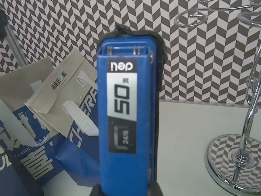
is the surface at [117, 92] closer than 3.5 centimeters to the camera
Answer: nope
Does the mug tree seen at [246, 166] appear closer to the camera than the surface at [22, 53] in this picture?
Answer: yep
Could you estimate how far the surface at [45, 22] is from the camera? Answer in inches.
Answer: ~24.4 inches
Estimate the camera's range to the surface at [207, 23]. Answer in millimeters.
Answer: ~483 millimeters
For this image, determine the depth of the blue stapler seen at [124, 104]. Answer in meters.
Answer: ~0.079 meters
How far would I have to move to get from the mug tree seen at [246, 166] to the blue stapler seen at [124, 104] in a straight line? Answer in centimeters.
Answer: ~43.6 centimeters
